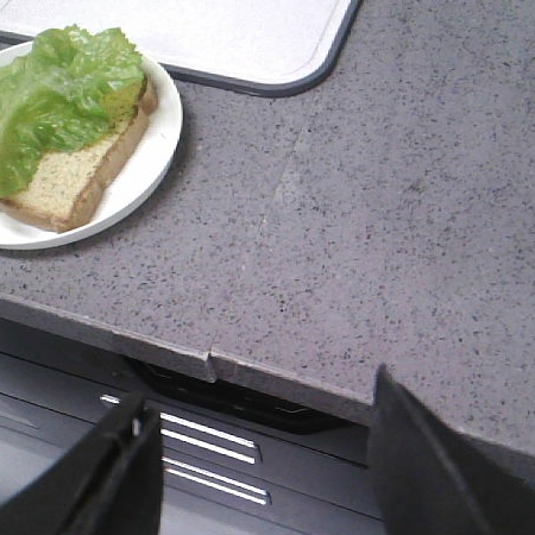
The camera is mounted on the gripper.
So in this frame, is the lettuce off to the right or the left of the gripper?
A. right
B. left
B
Which sideways direction should the gripper take to stay clear of the bread?
A. left
B. right
B
I need the gripper to get away from the lettuce. In the image, should it go down or up?
A. down
B. up
A
in the photo, does the lettuce have to go down or up to get to the bread?
A. up
B. down
B
